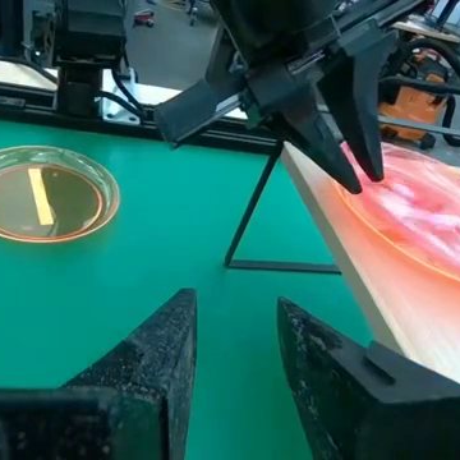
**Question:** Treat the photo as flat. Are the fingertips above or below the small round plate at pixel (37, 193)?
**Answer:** The fingertips appear below the small round plate at pixel (37, 193) in the photo.

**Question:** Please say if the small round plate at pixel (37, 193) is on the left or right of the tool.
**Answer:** Left, judging by the image.

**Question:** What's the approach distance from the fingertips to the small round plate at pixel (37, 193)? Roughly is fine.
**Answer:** Around 12 inches forward.

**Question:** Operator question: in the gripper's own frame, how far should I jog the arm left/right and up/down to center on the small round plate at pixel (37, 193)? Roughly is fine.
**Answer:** You'd move 7 inches left and 2 inches down.

